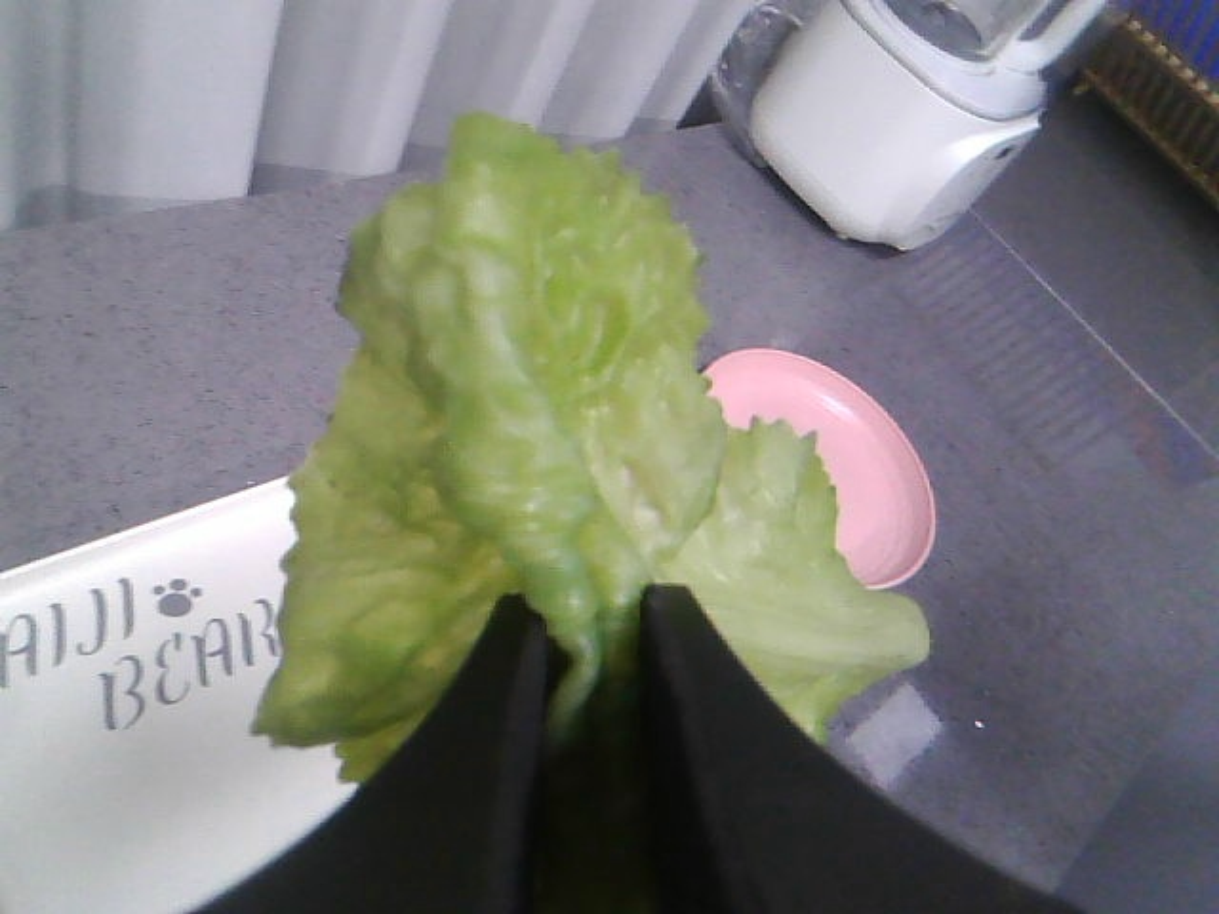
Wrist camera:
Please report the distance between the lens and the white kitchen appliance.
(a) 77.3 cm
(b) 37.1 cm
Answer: a
